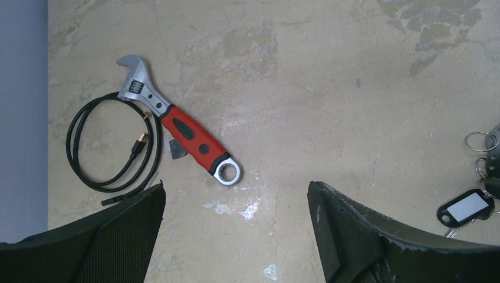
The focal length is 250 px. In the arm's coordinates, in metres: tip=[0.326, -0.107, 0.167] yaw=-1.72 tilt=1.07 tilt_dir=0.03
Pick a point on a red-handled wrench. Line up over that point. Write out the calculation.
Red-handled wrench: at (198, 142)
Going straight down, the gripper lands at: (285, 190)
Offset right in the picture: about -0.103 m
Offset up in the picture: about 0.057 m
Picture right, in the arm's axes = (cos(yaw), sin(yaw)) = (cos(-1.72), sin(-1.72)) = (-0.149, -0.989)
Picture up, in the arm's axes = (-sin(yaw), cos(yaw)) = (0.989, -0.149)
Move = offset right * picture right + offset up * picture up = -0.103 * (-0.149, -0.989) + 0.057 * (0.989, -0.149) = (0.072, 0.093) m
Goal = tip + move = (0.326, -0.107) + (0.072, 0.093) = (0.398, -0.014) m
Distance to move = sqrt(0.072^2 + 0.093^2) = 0.118 m
Lined up before moving (within 0.02 m)? 0.118 >= 0.02, so no
